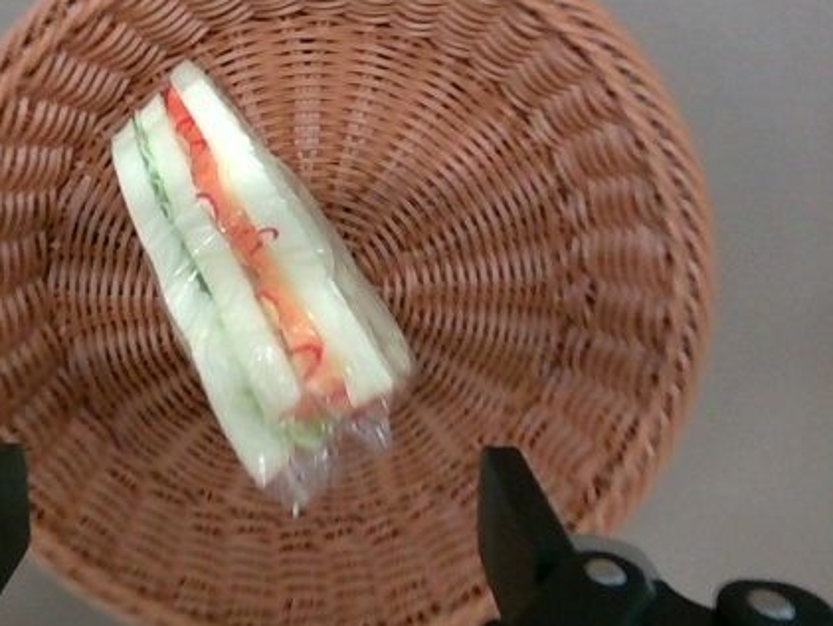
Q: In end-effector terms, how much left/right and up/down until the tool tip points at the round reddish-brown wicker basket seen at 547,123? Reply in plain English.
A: 10.5 centimetres to the right and 6.3 centimetres up should do it.
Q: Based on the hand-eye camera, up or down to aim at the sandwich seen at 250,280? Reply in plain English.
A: Up, in the camera frame.
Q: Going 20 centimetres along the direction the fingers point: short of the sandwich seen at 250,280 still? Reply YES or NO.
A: NO
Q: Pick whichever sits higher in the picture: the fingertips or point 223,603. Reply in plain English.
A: In the picture, the fingertips appear higher than point 223,603.
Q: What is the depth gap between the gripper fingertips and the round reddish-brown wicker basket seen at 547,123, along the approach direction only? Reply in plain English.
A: That'd be 15.4 centimetres.
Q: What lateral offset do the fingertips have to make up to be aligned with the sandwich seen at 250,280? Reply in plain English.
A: It comes to 0.7 centimetres to the left.
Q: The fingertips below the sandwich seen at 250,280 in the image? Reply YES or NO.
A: YES.
